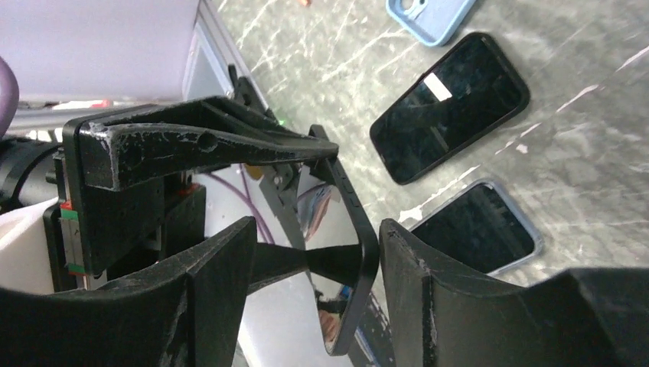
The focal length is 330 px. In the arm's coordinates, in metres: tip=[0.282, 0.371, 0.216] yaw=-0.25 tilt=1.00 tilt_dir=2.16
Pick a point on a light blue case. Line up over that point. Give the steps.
Light blue case: at (431, 19)
Going straight down, the gripper lands at: (340, 216)
Gap right in the image ≈ -0.078 m (measured parallel to the ground, though from here the point appears right of the landing spot)
Gap up in the image ≈ 0.118 m
Image right, in the arm's axes = (cos(yaw), sin(yaw)) = (cos(-0.25), sin(-0.25)) = (0.969, -0.247)
Image up, in the arm's axes = (-sin(yaw), cos(yaw)) = (0.247, 0.969)
Move = gap right × image right + gap up × image up = -0.078 × (0.969, -0.247) + 0.118 × (0.247, 0.969) = (-0.046, 0.134) m
Target = tip + move = (0.282, 0.371) + (-0.046, 0.134) = (0.236, 0.505) m
Length of the move = √((-0.046)² + 0.134²) = 0.142 m
Lined up already (within 0.02 m)? 0.142 ≥ 0.02, so no
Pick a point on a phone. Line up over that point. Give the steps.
Phone: at (469, 93)
Going straight down, the gripper lands at: (340, 216)
Gap right in the image ≈ -0.032 m (measured parallel to the ground, though from here the point appears right of the landing spot)
Gap up in the image ≈ 0.055 m
Image right, in the arm's axes = (cos(yaw), sin(yaw)) = (cos(-0.25), sin(-0.25)) = (0.969, -0.247)
Image up, in the arm's axes = (-sin(yaw), cos(yaw)) = (0.247, 0.969)
Move = gap right × image right + gap up × image up = -0.032 × (0.969, -0.247) + 0.055 × (0.247, 0.969) = (-0.017, 0.061) m
Target = tip + move = (0.282, 0.371) + (-0.017, 0.061) = (0.265, 0.432) m
Length of the move = √((-0.017)² + 0.061²) = 0.063 m
Lined up already (within 0.02 m)? 0.063 ≥ 0.02, so no
